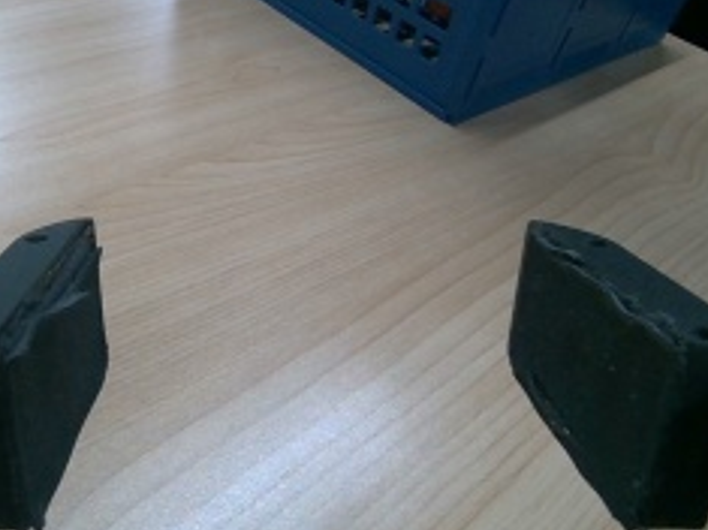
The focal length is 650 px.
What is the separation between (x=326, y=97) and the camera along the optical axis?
34.3 cm

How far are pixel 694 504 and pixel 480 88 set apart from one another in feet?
0.940

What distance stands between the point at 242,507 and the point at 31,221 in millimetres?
134

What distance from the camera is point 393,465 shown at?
0.651ft

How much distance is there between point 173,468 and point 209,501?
14mm

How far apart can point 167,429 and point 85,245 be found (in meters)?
0.108

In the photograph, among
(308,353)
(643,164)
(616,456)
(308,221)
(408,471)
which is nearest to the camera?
(616,456)

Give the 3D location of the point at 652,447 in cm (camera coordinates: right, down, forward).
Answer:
(3.5, 2.2, 8.2)

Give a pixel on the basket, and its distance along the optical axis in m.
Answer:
(474,4), 0.316 m

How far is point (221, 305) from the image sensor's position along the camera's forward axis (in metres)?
0.225

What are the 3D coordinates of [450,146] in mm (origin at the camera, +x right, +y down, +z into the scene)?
(47, -59, 336)

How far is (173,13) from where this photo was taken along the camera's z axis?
1.223 ft

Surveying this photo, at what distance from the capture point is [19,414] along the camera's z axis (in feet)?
0.230

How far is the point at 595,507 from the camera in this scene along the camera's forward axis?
206 millimetres

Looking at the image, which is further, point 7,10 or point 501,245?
point 7,10

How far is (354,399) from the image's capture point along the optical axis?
212 mm

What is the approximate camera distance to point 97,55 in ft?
1.054

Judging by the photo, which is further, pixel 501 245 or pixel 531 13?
pixel 531 13
